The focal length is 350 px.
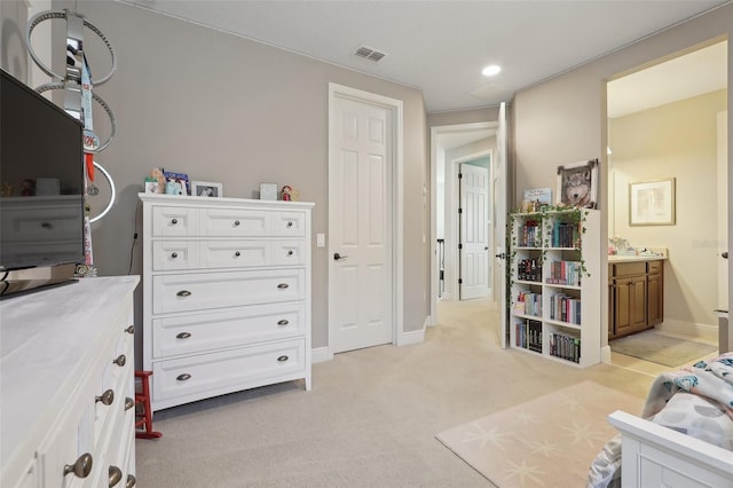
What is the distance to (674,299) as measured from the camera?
165 inches

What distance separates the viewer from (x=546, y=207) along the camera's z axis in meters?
3.26

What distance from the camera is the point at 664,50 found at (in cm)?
277

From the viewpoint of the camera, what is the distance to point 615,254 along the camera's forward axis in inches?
173

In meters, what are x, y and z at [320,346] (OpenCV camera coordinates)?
(-0.42, 0.93, 3.15)

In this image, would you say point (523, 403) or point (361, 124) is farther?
point (361, 124)

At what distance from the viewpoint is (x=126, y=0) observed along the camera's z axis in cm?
236

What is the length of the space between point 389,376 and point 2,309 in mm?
2427

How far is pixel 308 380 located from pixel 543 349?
2.24 metres

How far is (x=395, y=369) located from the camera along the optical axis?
2.96 metres

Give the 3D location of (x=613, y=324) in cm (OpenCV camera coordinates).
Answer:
(259, 85, 365)

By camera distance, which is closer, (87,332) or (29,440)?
(29,440)

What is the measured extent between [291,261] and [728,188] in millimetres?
3150

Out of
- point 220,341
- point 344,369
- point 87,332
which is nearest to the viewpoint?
point 87,332

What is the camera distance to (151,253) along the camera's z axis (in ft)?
6.65

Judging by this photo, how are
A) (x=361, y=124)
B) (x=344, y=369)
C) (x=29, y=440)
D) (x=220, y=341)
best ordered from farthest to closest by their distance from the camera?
(x=361, y=124), (x=344, y=369), (x=220, y=341), (x=29, y=440)

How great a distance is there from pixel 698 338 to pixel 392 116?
13.8 ft

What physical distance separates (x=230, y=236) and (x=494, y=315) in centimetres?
400

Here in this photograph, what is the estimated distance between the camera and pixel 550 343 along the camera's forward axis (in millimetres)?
3268

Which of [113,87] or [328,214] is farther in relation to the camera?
[328,214]

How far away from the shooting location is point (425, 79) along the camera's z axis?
3.60 m

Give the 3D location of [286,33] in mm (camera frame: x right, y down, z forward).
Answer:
(-637, -1681, 2787)

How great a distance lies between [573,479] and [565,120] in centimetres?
308
